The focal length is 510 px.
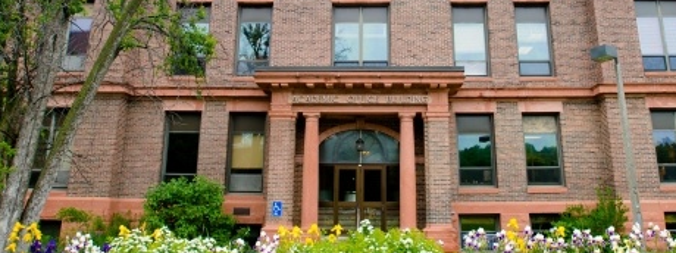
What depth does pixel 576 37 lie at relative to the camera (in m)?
16.1

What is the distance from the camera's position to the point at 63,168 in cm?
1535

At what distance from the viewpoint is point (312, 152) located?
14.6m

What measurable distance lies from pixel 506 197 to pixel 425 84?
4250mm

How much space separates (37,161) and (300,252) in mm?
14039

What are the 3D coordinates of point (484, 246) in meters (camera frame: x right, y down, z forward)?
(2.33, 1.89, 8.07)

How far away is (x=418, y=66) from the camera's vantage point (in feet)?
47.8

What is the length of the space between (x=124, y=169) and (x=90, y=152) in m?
1.07

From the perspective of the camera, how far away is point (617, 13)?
1571 cm

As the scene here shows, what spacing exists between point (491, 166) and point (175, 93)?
1011 centimetres

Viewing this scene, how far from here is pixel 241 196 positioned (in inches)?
618

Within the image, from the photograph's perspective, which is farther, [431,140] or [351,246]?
[431,140]

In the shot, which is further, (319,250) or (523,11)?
(523,11)

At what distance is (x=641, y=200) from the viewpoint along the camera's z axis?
14567 millimetres

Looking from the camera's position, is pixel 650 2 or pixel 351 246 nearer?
pixel 351 246

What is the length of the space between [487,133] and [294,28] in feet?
22.9

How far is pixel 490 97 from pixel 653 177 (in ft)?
17.2

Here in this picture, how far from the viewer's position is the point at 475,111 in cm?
1586

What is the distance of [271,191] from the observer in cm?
1447

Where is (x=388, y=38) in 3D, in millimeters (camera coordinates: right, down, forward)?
(1673, -2858, 16563)

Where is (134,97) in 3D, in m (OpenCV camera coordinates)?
(-6.37, -0.91, 16.34)
